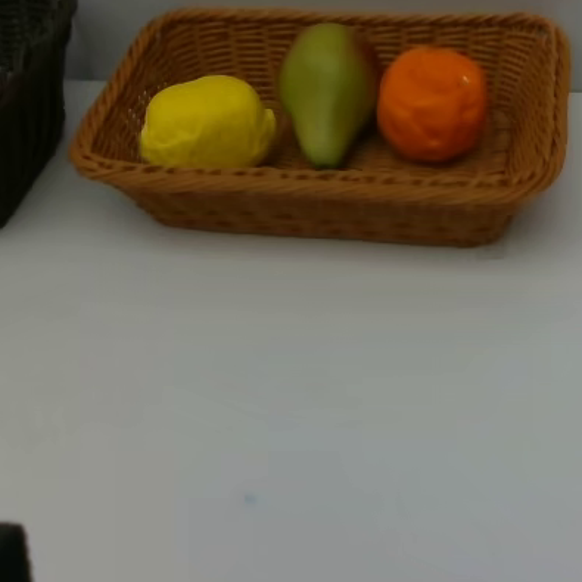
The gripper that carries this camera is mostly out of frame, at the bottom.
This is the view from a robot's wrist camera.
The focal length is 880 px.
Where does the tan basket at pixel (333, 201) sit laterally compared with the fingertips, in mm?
18 mm left
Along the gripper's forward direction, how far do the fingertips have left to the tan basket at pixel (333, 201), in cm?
42.2 cm
